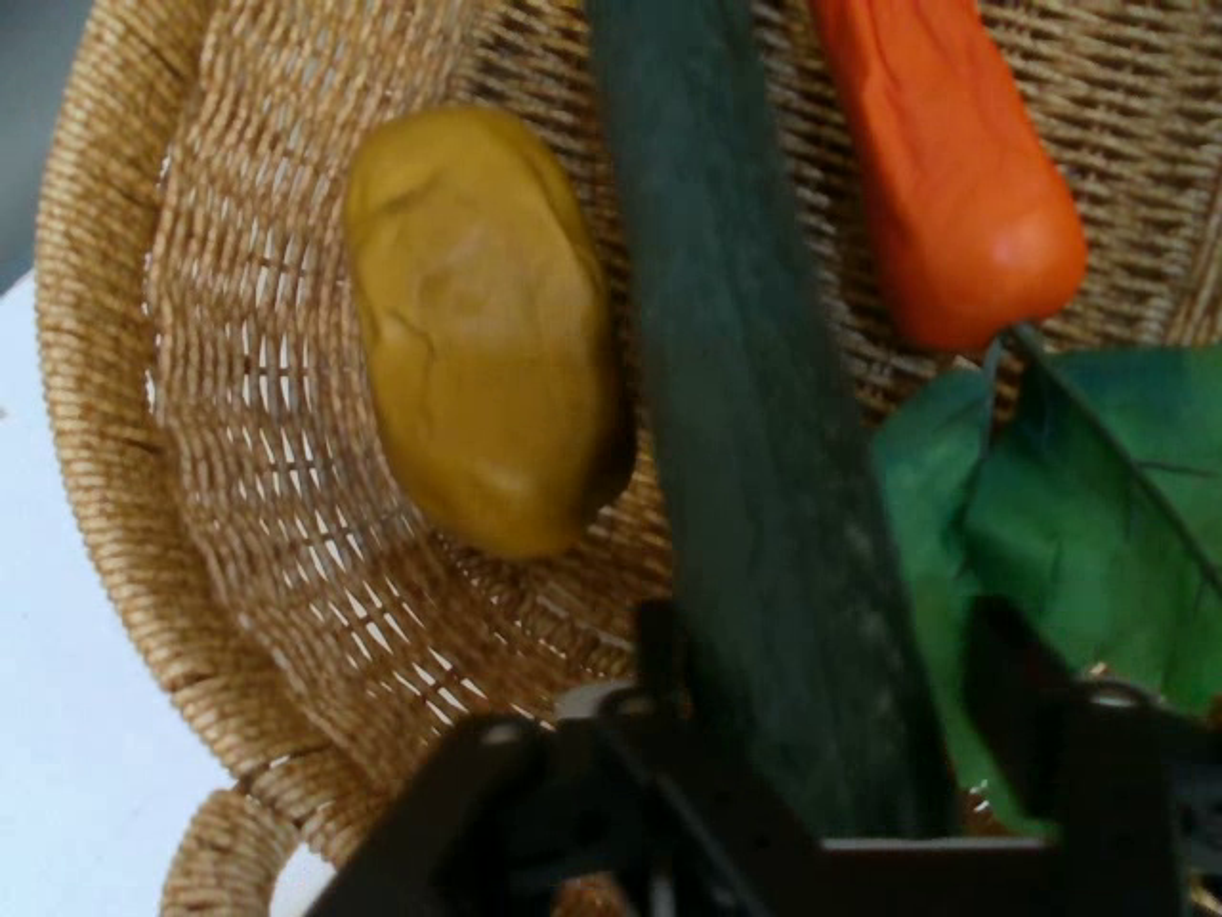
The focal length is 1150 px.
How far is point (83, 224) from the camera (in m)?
0.23
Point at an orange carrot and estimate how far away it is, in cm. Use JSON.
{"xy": [946, 170], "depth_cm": 22.9}
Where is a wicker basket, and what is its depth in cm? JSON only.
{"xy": [115, 384], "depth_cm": 23.5}
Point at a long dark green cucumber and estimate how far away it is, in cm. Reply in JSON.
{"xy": [745, 440], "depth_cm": 16.7}
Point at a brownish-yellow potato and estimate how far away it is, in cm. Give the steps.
Position in the image: (489, 325)
Endpoints: (451, 106), (521, 561)
Apparent size = √((521 − 451)² + (561 − 106)²) = 460 px
Actual size ≈ 9.3 cm
Distance = focal length × actual size ÷ apparent size = 1150 × 9.3 ÷ 460 = 23.2 cm
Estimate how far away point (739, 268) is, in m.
0.18
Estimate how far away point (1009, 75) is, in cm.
23.5
